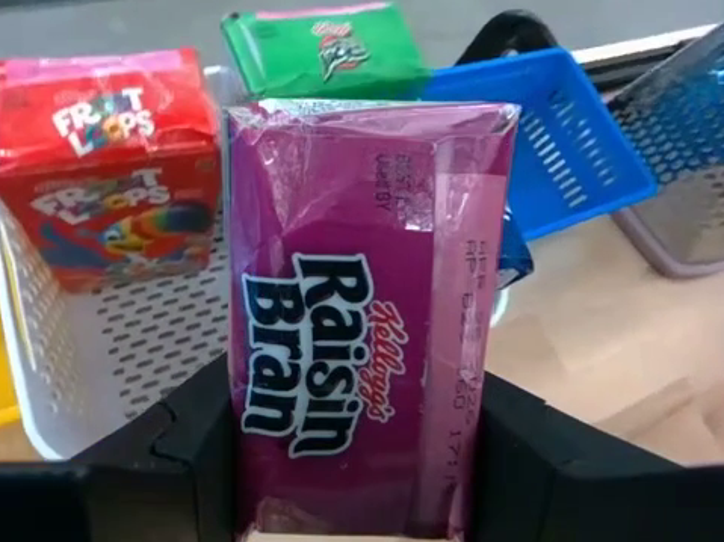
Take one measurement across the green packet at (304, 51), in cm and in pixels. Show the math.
Physical span ≈ 7.2 cm
Edges: (232, 51), (419, 51)
Span in the image = 419 - 232 = 187 px
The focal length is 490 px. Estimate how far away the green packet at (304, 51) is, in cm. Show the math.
Distance = focal length × physical span / span in the image = 490 × 7.2 / 187 = 18.9 cm
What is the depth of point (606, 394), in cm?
30.2
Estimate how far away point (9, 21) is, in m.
1.293
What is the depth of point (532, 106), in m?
0.341
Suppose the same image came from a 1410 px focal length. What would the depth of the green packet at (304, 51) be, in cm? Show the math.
Distance = focal length × physical span / span in the image = 1410 × 7.2 / 187 = 54.3 cm
